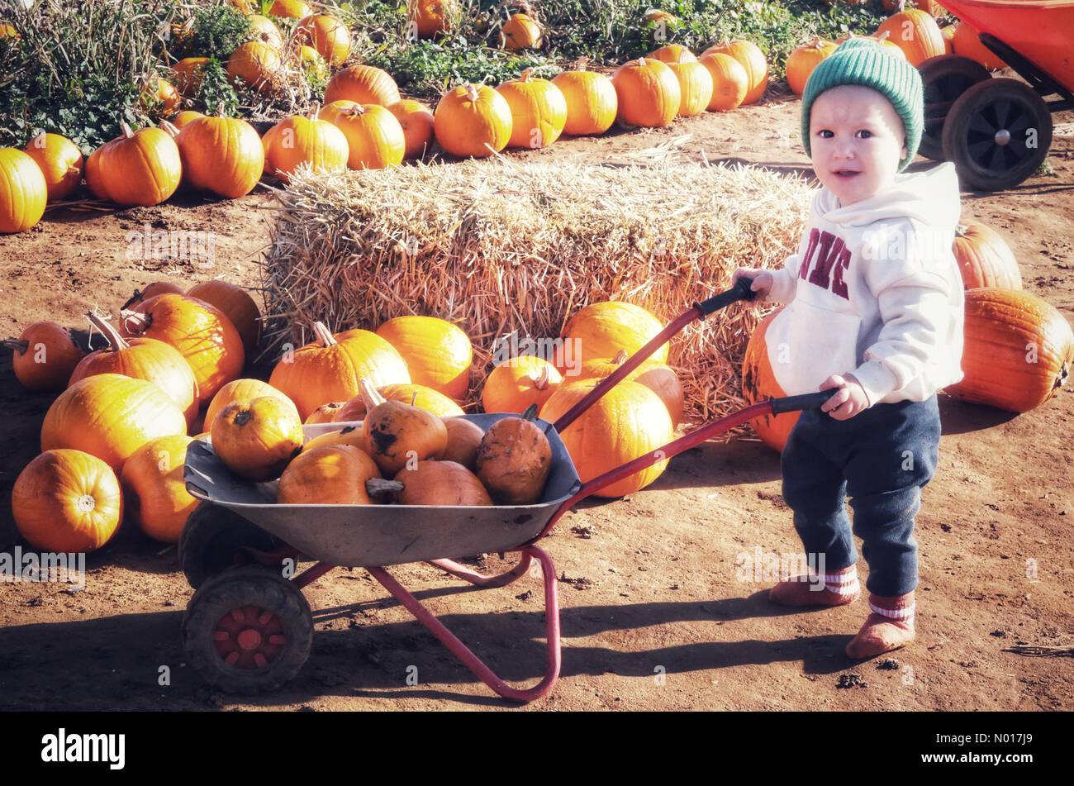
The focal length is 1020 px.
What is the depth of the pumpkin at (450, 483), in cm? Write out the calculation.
Edges: (398, 498), (491, 499)
Physical size ~ 25.6 cm
Apparent size = sqrt((491 - 398)**2 + (499 - 498)**2) = 93 px
Depth = focal length * physical size / apparent size = 1020 * 25.6 / 93 = 280.8 cm
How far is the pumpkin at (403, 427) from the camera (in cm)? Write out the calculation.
Edges: (361, 379), (442, 455)
Physical size ~ 31.4 cm
Apparent size = sqrt((442 - 361)**2 + (455 - 379)**2) = 111 px
Depth = focal length * physical size / apparent size = 1020 * 31.4 / 111 = 288.5 cm
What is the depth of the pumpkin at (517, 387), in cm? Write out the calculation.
Edges: (484, 382), (562, 382)
Physical size ~ 33.4 cm
Apparent size = 562 - 484 = 78 px
Depth = focal length * physical size / apparent size = 1020 * 33.4 / 78 = 436.8 cm
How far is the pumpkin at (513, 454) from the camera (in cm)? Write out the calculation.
Edges: (513, 416), (513, 505)
Physical size ~ 25.3 cm
Apparent size = 505 - 416 = 89 px
Depth = focal length * physical size / apparent size = 1020 * 25.3 / 89 = 290.0 cm
